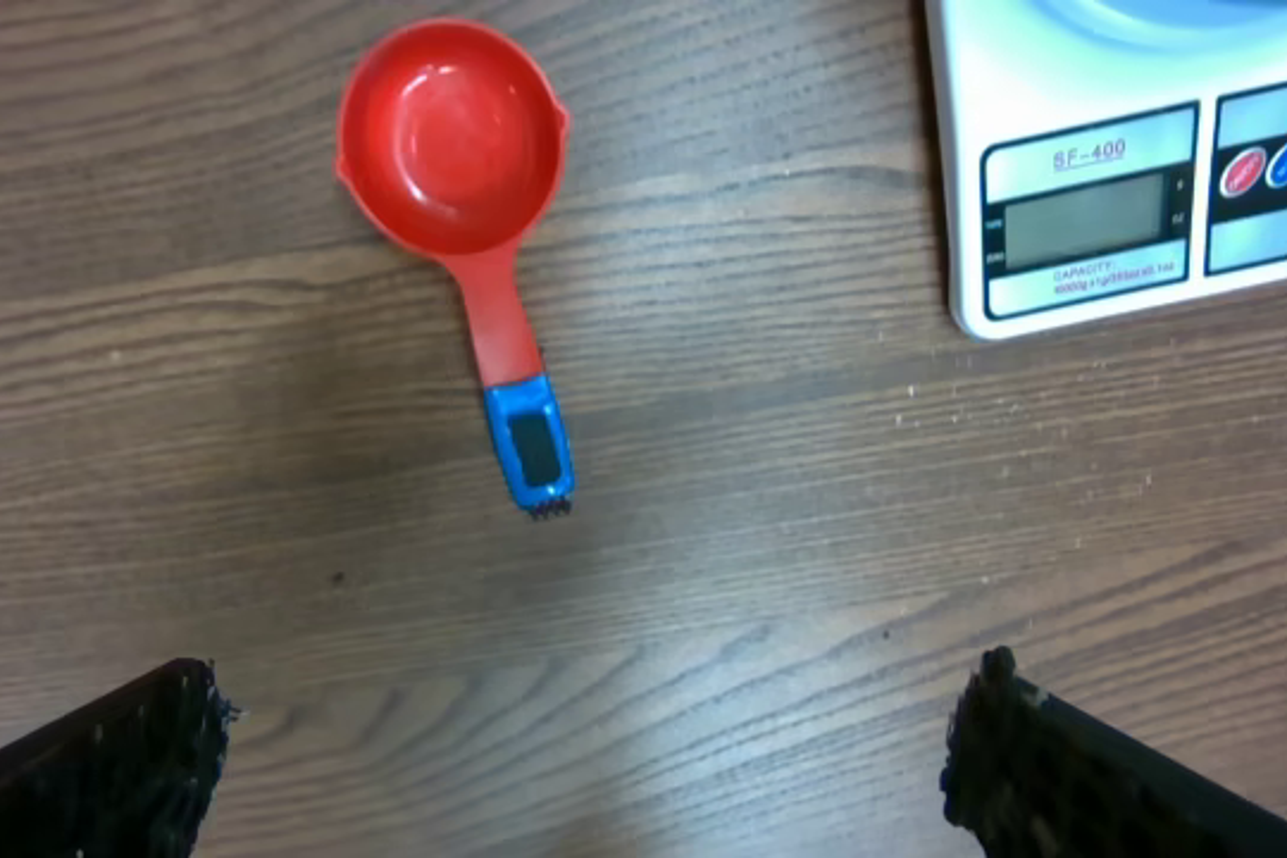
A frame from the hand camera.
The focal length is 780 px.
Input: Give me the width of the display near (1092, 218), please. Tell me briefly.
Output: Looks like 0.8 in.
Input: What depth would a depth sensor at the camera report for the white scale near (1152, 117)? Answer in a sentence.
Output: It's roughly 9.1 in from the lens.
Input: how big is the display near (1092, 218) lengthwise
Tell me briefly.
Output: Best guess, 2.0 in.
